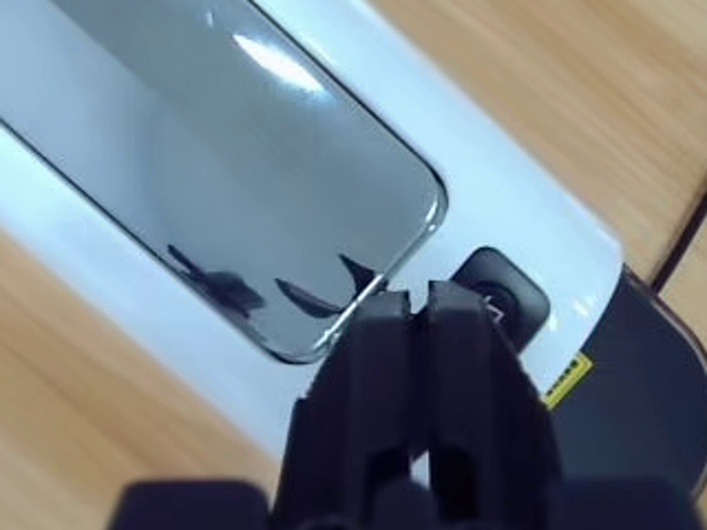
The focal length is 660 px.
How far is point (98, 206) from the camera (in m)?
0.129
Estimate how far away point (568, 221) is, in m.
0.143
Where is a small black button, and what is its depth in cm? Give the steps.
Position in the image: (520, 305)
Edge pixels: (468, 258), (538, 328)
Size in pixels = sqrt((538 - 468)^2 + (328 - 258)^2) = 99 px
True size: about 2.0 cm
Distance = focal length * true size / size in pixels = 660 * 2.0 / 99 = 13.3 cm
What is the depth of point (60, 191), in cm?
13.0
